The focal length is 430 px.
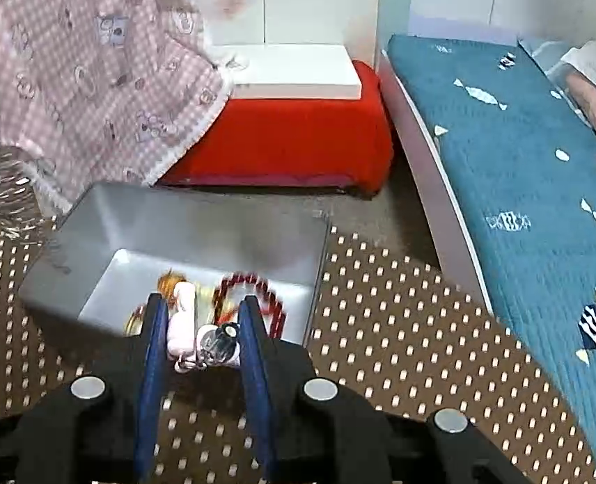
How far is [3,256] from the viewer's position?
27.5 centimetres

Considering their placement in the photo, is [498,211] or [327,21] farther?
[327,21]

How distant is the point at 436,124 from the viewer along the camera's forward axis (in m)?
0.963

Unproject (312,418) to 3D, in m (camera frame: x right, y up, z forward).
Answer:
(0.004, -0.034, 0.079)

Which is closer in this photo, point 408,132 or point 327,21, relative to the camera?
point 408,132

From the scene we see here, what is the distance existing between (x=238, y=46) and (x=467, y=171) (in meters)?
0.872

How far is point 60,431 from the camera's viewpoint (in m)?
0.061

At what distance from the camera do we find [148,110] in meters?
1.044

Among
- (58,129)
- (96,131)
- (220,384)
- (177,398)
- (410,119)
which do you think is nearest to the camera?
(220,384)

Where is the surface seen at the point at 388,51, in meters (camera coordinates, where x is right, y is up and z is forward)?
(0.311, 0.591, 1.260)

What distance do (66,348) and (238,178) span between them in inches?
43.95

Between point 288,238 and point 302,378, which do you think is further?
point 288,238

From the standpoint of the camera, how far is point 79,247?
23.2cm

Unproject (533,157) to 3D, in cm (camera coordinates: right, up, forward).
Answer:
(56.3, 17.7, 88.8)

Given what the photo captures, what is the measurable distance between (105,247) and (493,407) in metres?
0.267

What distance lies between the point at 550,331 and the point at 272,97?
2.979 feet

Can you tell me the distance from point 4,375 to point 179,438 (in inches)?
4.66

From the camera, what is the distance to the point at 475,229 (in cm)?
74.5

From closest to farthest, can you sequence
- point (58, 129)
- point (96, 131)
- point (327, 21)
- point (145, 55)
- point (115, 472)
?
1. point (115, 472)
2. point (58, 129)
3. point (96, 131)
4. point (145, 55)
5. point (327, 21)

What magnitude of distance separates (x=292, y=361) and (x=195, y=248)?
0.181 meters

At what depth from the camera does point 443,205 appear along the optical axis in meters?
0.870

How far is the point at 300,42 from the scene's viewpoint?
133.3 cm

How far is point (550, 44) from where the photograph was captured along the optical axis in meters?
1.216
